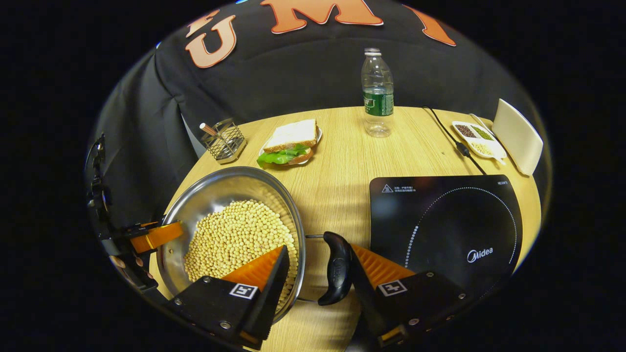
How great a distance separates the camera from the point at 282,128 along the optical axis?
0.35 meters

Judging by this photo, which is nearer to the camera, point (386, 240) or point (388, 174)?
point (386, 240)

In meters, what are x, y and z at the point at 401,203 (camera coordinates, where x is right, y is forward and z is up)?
(0.095, 0.151, -0.030)

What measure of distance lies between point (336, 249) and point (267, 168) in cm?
24.6

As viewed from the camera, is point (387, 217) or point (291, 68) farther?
point (291, 68)

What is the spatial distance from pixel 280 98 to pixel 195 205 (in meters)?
0.49

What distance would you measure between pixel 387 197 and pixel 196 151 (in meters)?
0.91

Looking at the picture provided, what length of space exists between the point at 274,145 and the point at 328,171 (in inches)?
4.56

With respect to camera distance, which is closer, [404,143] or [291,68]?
[404,143]

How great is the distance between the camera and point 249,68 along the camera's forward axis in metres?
0.36

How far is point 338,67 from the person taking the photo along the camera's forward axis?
393 mm

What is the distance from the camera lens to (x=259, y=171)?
18.7 centimetres

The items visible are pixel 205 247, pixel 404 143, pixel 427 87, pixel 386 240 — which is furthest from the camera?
pixel 427 87

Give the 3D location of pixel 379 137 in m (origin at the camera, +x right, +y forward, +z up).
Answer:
(0.141, 0.310, 0.103)

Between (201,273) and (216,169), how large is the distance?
1.000 ft

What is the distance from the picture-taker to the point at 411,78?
1.046 feet

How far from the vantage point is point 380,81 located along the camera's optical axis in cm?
21.1

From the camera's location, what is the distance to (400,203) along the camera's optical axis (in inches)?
5.99

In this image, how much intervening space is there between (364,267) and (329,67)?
1.901 feet

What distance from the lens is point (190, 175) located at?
1.246 feet

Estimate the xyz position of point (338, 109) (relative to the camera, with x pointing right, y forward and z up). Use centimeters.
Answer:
(7.5, 45.0, 25.0)

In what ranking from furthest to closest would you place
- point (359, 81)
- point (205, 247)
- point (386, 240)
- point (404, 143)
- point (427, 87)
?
point (359, 81)
point (427, 87)
point (404, 143)
point (205, 247)
point (386, 240)

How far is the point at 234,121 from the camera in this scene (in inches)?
21.48
